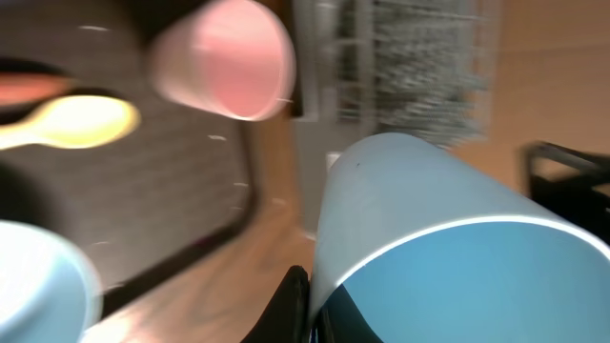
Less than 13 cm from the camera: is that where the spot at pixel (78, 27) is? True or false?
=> False
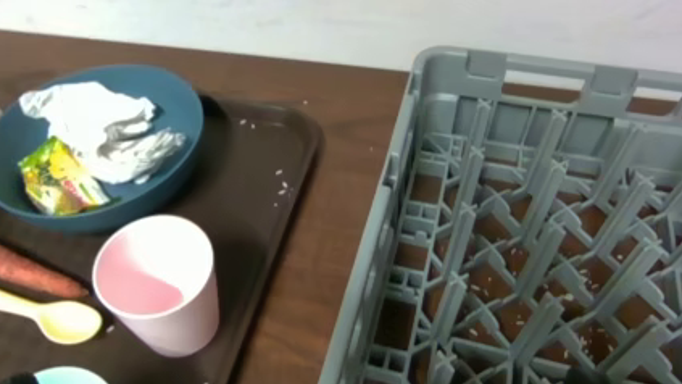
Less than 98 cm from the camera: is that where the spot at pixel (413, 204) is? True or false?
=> True
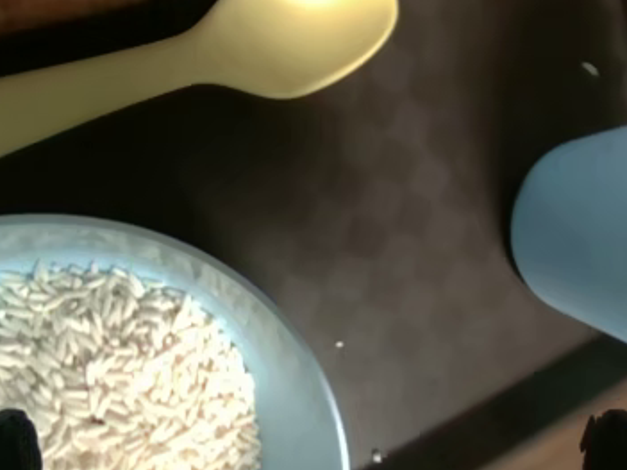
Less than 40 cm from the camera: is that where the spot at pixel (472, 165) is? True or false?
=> True
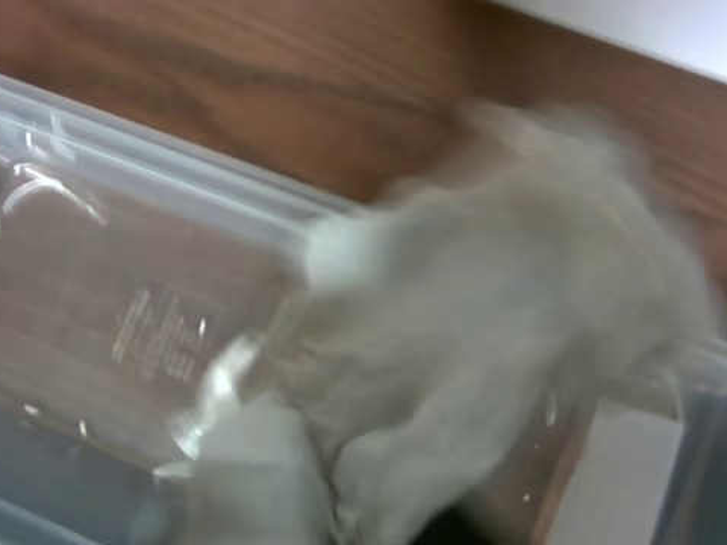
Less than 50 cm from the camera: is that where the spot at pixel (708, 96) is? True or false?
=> True
